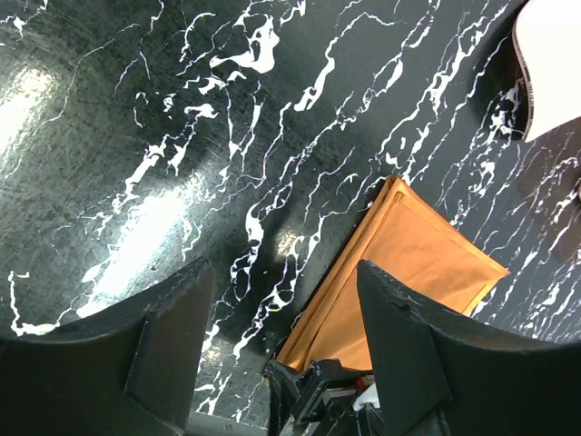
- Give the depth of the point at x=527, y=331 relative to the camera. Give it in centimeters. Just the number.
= 57.4
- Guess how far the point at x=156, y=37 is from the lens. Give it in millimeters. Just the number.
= 231
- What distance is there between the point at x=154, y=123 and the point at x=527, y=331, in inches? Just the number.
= 25.0
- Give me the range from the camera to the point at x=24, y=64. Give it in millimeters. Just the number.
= 206
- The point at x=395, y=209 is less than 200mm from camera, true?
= no
